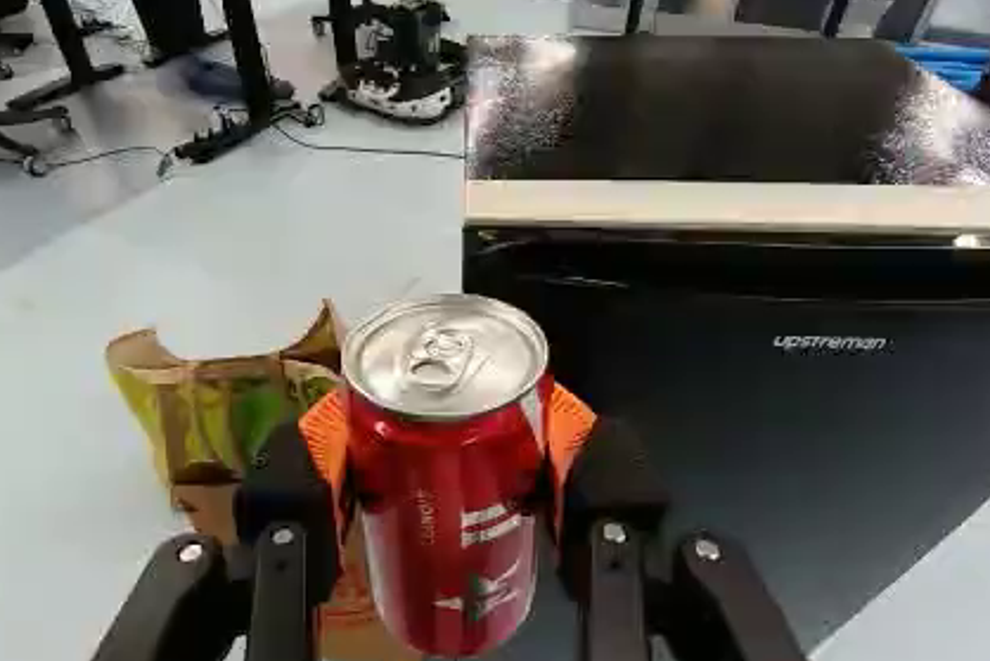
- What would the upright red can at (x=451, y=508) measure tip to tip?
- 11.0cm
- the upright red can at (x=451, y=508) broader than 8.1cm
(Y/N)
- N
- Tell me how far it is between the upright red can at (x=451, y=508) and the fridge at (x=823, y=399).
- 36.6cm
